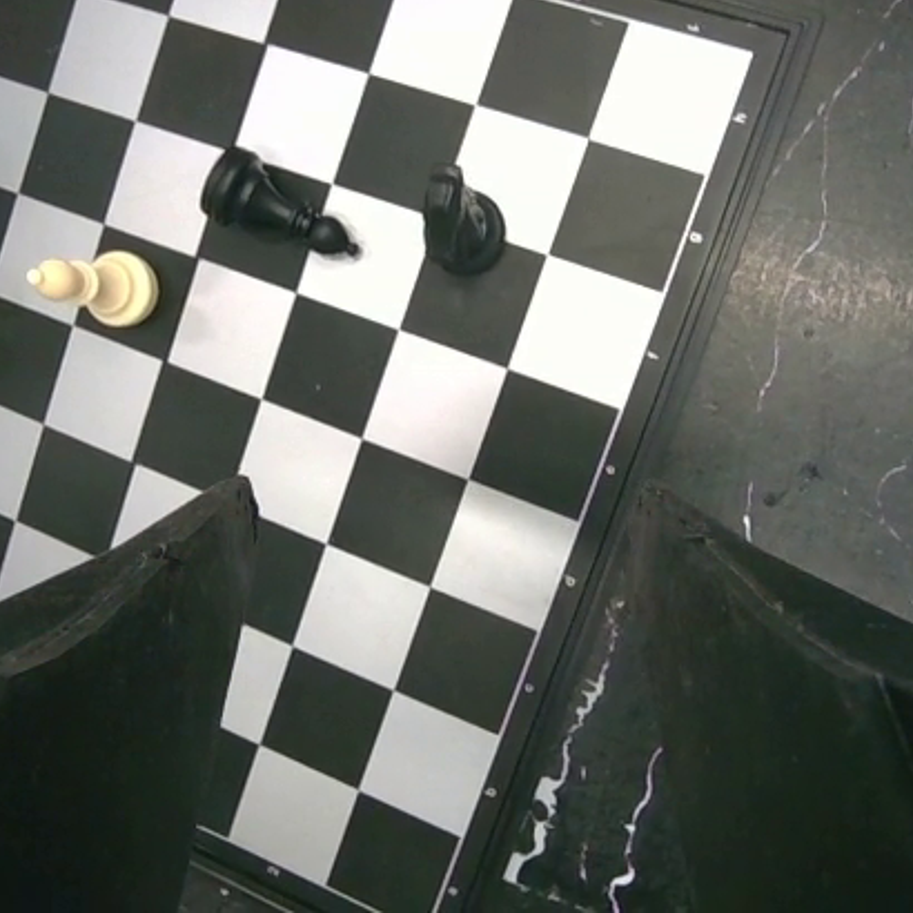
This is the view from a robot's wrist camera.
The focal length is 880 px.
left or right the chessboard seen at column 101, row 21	Left.
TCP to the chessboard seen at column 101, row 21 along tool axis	19.8cm.
